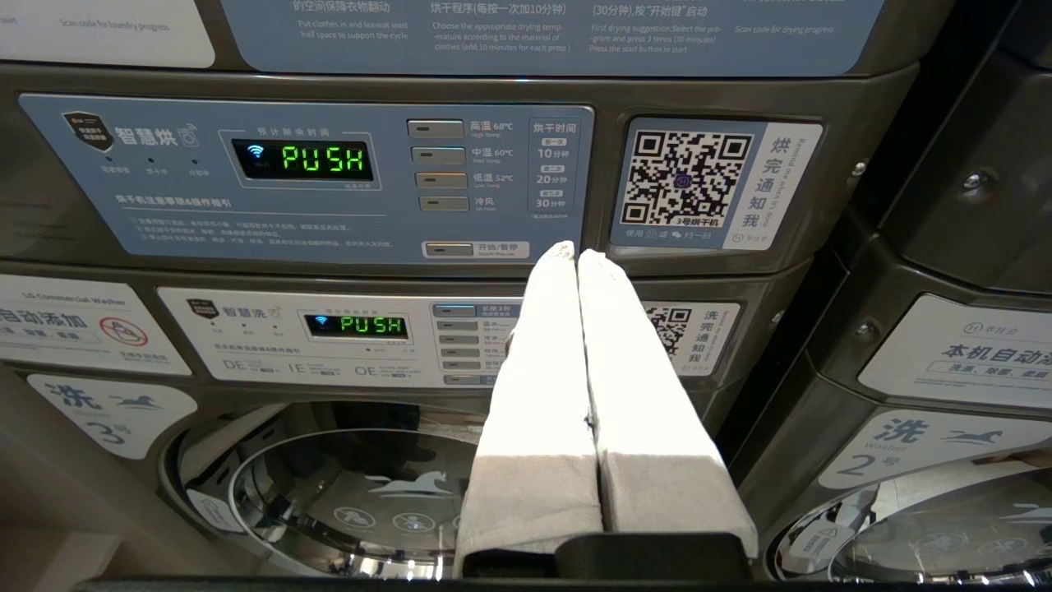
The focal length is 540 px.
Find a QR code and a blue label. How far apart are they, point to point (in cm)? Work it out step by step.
QR code: at (688, 163), depth ≈ 28.7 cm
Blue label: at (601, 38), depth ≈ 23.3 cm
Gap in the image plane ≈ 6.7 cm
Depth gap = 28.7 - 23.3 = 5.4 cm
Total distance = sqrt(gap in the image plane^2 + depth gap^2) = sqrt(6.7^2 + 5.4^2) = 8.6 cm
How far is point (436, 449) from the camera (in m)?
0.56
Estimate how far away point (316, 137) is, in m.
0.27
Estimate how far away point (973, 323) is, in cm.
36.7
